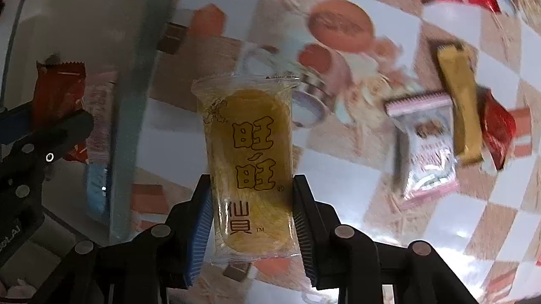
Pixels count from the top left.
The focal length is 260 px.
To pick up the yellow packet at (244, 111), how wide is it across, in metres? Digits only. 0.035
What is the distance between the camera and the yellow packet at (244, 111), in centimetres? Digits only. 10.7
